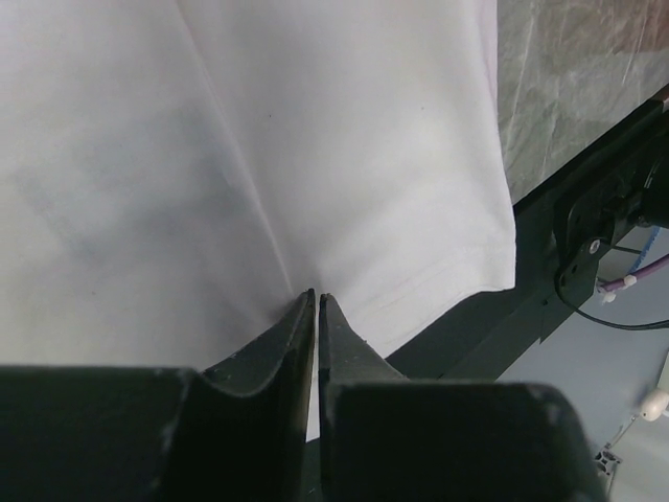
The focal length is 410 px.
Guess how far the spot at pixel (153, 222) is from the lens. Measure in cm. ~11.8 centimetres
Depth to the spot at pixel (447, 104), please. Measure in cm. ~15.7 centimetres
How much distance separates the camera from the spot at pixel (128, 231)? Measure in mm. ~116 millimetres
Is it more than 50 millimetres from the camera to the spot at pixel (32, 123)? yep
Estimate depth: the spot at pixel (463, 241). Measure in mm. ~191 millimetres
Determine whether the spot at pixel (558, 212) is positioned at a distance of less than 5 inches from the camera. nope
